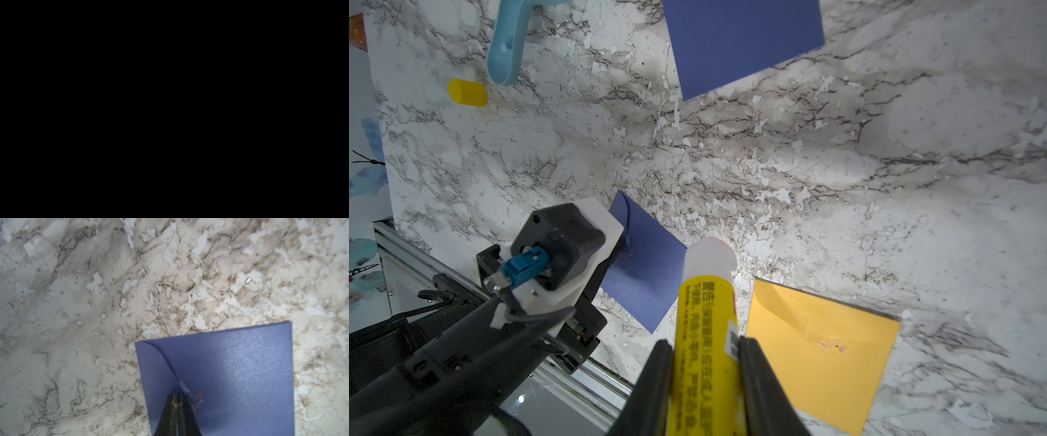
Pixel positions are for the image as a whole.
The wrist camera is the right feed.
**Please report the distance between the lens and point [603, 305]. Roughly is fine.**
~12 inches

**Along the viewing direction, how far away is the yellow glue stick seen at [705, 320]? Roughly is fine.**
~3 inches

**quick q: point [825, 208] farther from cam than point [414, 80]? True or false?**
False

